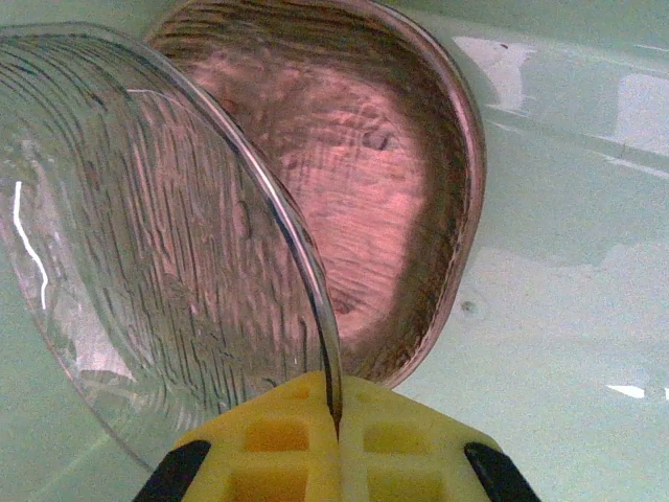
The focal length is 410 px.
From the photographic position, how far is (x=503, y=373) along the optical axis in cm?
17.4

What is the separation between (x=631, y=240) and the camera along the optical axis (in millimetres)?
138

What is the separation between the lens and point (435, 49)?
0.124 m

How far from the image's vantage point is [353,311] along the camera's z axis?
0.516 feet

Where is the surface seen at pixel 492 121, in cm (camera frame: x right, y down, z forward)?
(5.7, -4.6, 14.6)

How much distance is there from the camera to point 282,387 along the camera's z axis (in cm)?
8.4

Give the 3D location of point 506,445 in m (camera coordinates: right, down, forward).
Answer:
(0.079, 0.088, 0.184)

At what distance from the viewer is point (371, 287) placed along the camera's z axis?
15.1 centimetres

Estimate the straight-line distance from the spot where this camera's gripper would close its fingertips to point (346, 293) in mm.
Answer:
65

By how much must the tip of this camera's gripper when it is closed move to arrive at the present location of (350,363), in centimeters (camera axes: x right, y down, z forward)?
(0.6, 1.0, 6.7)

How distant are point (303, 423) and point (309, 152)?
0.099 m

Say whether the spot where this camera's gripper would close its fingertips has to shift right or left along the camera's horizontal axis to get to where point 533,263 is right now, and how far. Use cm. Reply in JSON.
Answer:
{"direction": "right", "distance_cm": 7.5}

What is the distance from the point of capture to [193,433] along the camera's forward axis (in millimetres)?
67

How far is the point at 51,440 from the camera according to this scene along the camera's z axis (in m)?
0.186

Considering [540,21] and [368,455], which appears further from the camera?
[540,21]

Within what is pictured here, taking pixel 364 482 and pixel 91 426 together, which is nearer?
pixel 364 482

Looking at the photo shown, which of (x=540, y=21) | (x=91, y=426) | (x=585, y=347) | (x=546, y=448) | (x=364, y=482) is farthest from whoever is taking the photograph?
(x=91, y=426)

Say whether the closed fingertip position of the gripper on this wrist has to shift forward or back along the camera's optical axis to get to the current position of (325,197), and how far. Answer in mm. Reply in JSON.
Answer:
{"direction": "forward", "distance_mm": 55}

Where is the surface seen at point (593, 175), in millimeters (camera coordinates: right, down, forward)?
(88, -25, 137)

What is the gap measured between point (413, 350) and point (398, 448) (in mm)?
71

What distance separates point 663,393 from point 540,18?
139 mm

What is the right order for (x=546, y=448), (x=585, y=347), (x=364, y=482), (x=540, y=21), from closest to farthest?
1. (x=364, y=482)
2. (x=540, y=21)
3. (x=585, y=347)
4. (x=546, y=448)

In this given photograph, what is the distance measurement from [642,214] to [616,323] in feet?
0.134

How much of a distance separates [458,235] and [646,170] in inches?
2.53

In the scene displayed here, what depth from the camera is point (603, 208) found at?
5.45 inches

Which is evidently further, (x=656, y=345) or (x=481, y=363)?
(x=481, y=363)
